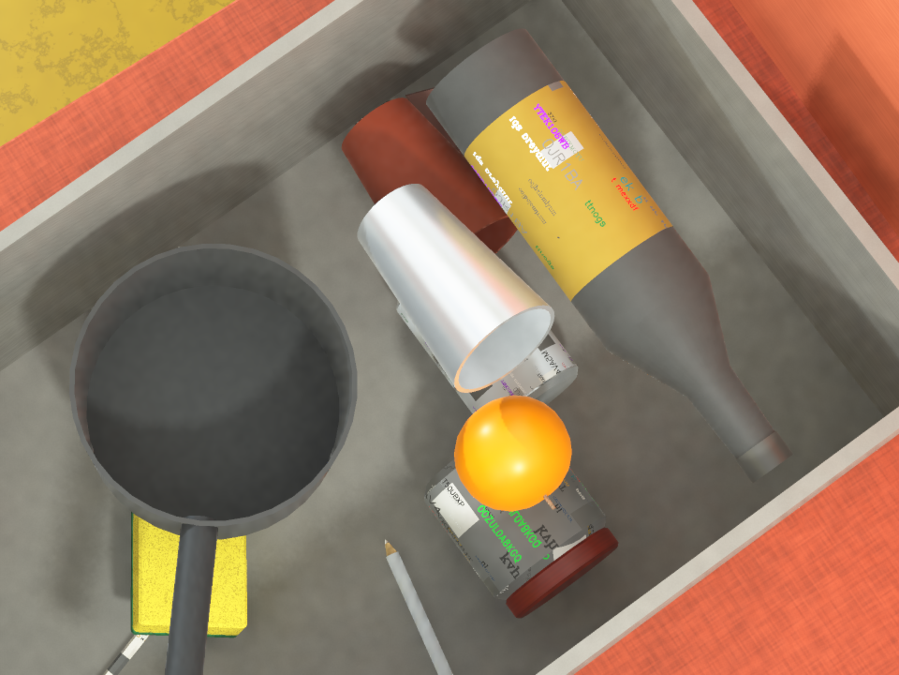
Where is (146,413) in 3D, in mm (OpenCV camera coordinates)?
(-191, 48, 1418)

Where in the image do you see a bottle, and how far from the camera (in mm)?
(599, 233), 1320 mm

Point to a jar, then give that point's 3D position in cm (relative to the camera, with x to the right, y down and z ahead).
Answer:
(523, 539), at (4.7, 12.6, 141.0)

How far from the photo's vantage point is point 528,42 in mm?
1354

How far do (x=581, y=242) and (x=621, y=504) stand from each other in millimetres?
247

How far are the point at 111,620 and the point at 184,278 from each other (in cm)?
24.3

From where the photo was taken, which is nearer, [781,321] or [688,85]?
[688,85]

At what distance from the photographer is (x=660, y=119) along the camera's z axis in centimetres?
153.6

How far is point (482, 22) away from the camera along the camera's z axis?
5.053 feet

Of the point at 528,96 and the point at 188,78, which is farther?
the point at 188,78

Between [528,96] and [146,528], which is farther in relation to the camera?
[146,528]

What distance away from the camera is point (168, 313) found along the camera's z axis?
1.432 m

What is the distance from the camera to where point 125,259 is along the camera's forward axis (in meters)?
1.484

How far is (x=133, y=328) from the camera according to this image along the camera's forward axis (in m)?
1.428

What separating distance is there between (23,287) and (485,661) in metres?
0.386

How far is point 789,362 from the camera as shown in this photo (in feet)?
4.982

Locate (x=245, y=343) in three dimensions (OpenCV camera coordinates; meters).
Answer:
(-0.129, 0.004, 1.434)

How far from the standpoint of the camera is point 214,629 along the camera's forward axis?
1.444 metres

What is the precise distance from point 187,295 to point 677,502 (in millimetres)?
353
